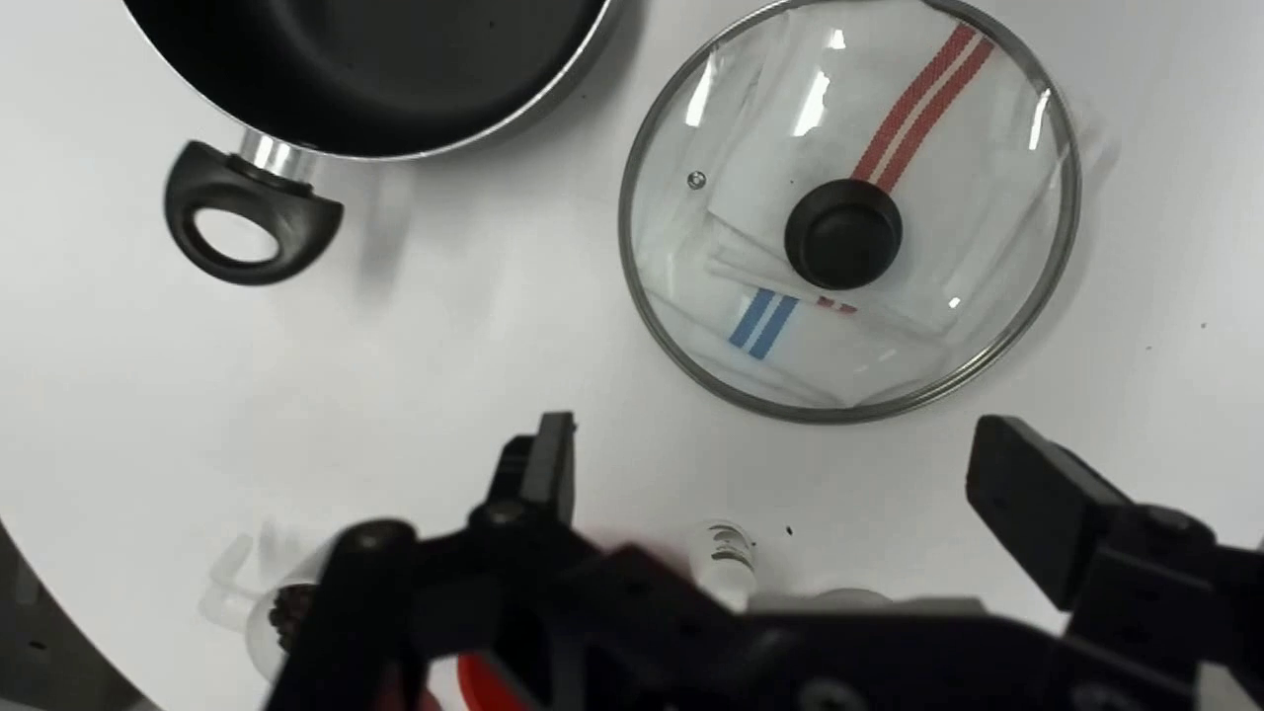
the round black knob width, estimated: 6 centimetres
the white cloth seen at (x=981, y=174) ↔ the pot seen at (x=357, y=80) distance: 37 centimetres
